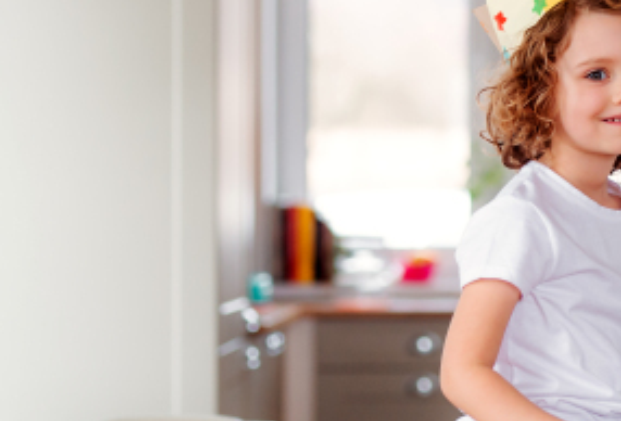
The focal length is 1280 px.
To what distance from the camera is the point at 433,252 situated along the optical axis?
4.33 metres

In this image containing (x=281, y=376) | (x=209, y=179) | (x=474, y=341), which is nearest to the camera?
(x=474, y=341)

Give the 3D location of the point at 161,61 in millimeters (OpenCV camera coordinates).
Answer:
(-341, -342, 2950)

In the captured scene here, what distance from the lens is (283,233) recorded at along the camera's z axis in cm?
429

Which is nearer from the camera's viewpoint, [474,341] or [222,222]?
[474,341]

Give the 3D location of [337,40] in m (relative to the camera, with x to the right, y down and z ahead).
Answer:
(0.09, -0.59, 4.41)

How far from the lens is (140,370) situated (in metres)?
2.98

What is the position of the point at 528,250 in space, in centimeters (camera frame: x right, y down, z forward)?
(21, 4, 125)

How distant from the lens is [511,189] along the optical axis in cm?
132

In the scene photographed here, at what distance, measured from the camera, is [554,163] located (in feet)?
4.43

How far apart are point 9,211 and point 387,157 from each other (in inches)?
67.5

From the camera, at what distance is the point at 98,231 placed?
298 cm

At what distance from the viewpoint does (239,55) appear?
3.30 meters

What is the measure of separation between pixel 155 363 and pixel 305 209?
4.48ft

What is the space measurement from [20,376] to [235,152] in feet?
2.45

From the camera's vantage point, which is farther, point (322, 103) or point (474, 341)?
point (322, 103)

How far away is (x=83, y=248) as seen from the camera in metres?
2.99

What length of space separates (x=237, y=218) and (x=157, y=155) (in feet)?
1.27

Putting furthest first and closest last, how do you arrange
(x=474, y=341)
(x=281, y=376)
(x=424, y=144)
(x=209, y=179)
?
(x=424, y=144) → (x=281, y=376) → (x=209, y=179) → (x=474, y=341)

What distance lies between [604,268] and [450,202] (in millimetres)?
3104

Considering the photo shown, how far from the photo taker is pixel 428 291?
4183mm

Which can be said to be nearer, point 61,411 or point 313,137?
point 61,411

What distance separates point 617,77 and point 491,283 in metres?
0.26
